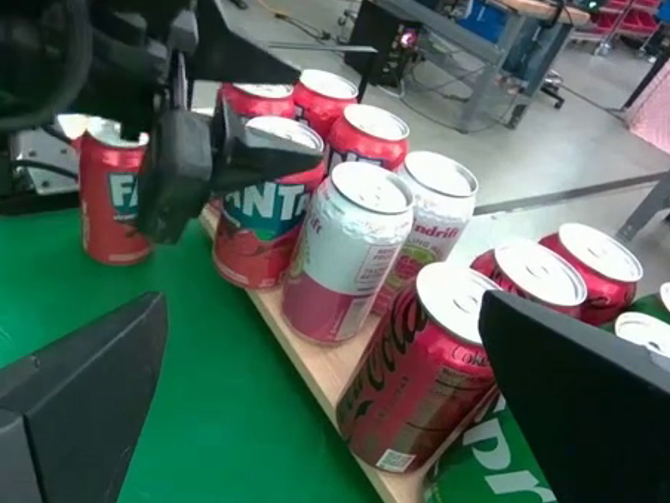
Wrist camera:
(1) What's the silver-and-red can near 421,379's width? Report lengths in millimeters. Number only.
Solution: 60
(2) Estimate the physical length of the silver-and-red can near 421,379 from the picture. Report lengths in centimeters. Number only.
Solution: 12.6
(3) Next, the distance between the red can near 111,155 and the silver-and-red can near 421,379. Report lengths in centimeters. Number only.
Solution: 26.2
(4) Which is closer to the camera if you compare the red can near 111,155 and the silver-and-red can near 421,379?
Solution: silver-and-red can
